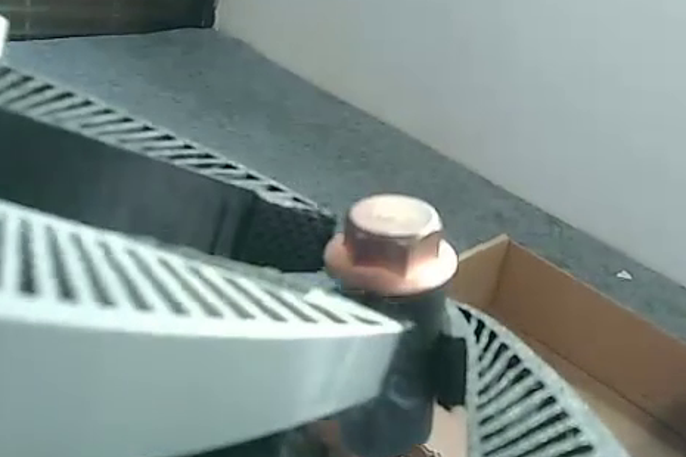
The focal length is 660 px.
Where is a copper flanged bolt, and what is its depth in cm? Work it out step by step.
Pixel: (390, 249)
Edge pixels: (328, 245), (449, 245)
Apparent size = 449 - 328 = 121 px
Actual size ≈ 2.0 cm
Depth = focal length * actual size / apparent size = 660 * 2.0 / 121 = 10.9 cm
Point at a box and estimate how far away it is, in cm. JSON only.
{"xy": [669, 401], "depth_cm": 34.4}
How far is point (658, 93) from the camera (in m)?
0.467
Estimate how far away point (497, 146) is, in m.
0.562
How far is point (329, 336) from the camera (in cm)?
8.7
